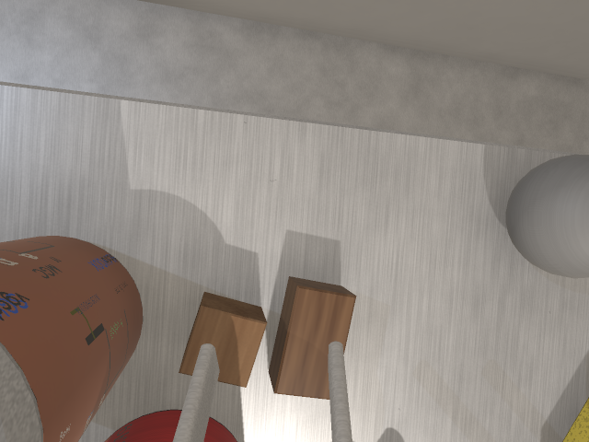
Estimate the distance that separates the ball near (580, 215) and the block near (228, 337).
Somewhere around 161 millimetres.

Please estimate how far the point at (336, 269) lies from the can near (24, 339).
Around 140 millimetres, point to point.

Camera distance of the point at (336, 269)?
Roughly 203 millimetres from the viewpoint.

Depth estimate for the ball near (580, 215), please.
165 millimetres or so.

What distance is the point at (297, 90) from the camera at?
Close to 810 millimetres.

i need the depth for the block near (228, 337)
I'd say 166 millimetres.

the point at (575, 297) further than 100 millimetres from cam
Yes.

